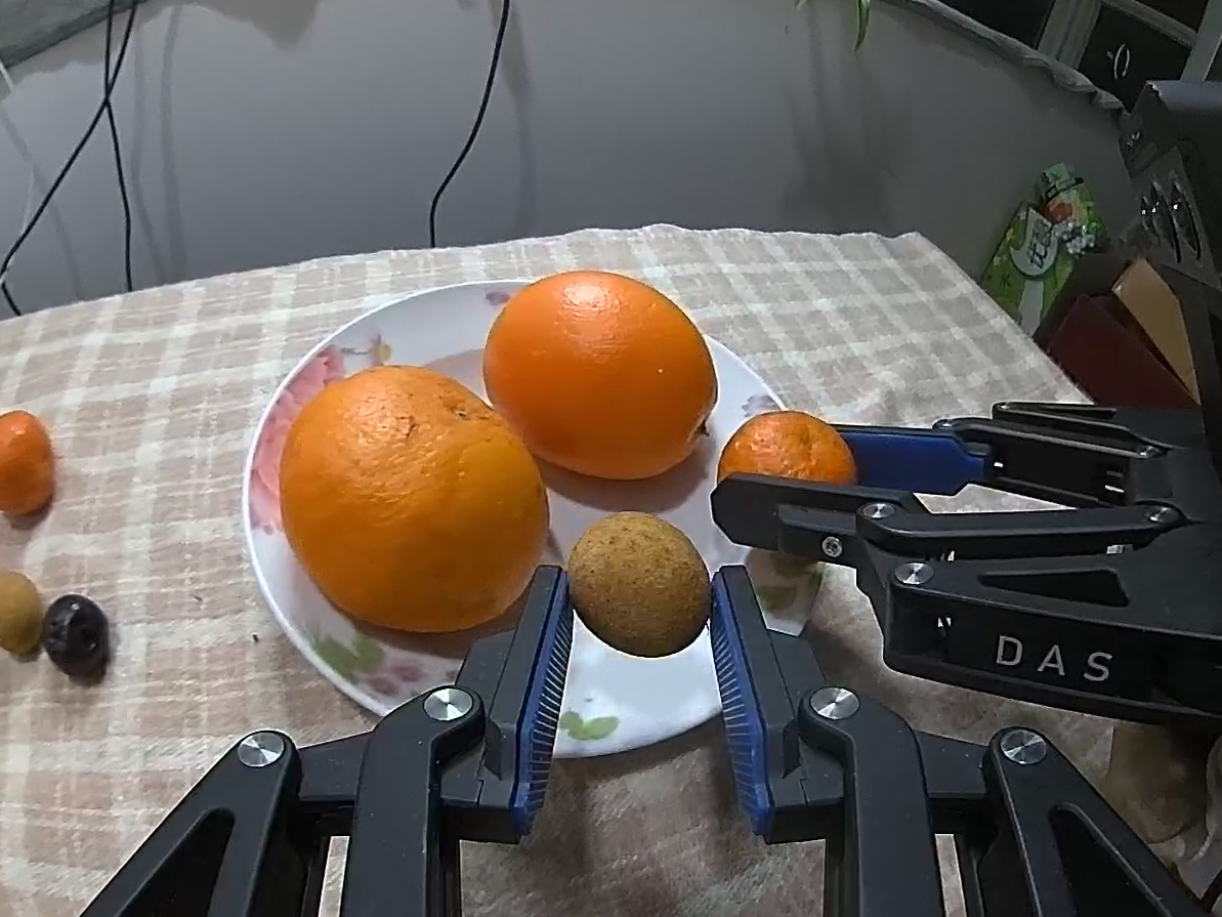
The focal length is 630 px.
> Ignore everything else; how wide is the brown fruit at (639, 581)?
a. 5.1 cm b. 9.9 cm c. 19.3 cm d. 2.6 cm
d. 2.6 cm
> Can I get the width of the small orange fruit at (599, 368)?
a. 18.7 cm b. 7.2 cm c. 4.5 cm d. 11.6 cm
b. 7.2 cm
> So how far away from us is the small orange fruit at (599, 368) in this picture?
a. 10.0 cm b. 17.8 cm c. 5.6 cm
b. 17.8 cm
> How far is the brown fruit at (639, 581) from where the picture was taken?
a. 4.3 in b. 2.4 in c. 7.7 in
a. 4.3 in
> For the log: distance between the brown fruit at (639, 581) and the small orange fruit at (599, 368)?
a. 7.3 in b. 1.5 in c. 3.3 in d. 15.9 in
c. 3.3 in
